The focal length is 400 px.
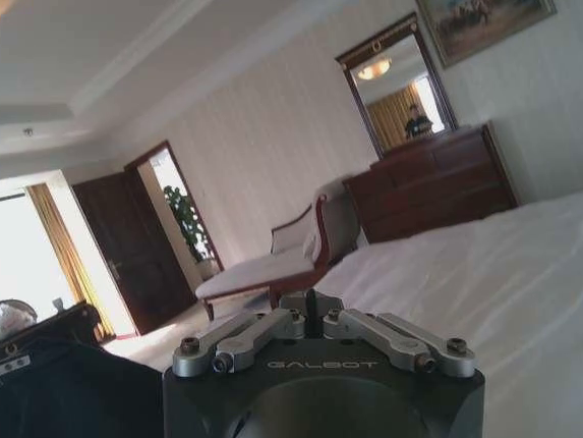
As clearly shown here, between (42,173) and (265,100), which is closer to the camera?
(265,100)

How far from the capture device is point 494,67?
295.0 centimetres

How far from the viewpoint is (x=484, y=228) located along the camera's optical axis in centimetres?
135.2

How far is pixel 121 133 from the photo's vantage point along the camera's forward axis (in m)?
4.996

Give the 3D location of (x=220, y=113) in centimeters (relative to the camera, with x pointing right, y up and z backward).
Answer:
(-75.7, 112.1, -422.3)

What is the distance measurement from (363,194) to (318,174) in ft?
2.482

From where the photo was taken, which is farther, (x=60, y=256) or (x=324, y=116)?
(x=60, y=256)

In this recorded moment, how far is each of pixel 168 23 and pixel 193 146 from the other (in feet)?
5.308

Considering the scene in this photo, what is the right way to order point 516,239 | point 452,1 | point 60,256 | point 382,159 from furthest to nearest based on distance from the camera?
point 60,256 > point 382,159 > point 452,1 > point 516,239

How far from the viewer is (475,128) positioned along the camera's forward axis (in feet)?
8.918

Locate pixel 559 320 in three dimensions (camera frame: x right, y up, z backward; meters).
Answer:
(0.460, -0.174, -0.686)

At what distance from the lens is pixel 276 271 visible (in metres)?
3.511

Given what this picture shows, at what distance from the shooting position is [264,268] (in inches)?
146.87

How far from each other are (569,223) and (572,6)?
2401mm

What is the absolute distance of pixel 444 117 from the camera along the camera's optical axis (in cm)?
318.0

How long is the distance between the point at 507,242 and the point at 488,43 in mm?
2418

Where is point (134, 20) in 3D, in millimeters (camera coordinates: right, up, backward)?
(-1162, 1469, -2911)

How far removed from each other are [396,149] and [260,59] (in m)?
1.578

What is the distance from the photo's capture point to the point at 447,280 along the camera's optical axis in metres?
1.043

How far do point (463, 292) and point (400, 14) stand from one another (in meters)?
2.893

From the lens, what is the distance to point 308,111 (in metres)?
3.748

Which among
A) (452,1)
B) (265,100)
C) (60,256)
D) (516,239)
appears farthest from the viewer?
(60,256)

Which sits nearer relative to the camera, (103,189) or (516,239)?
(516,239)
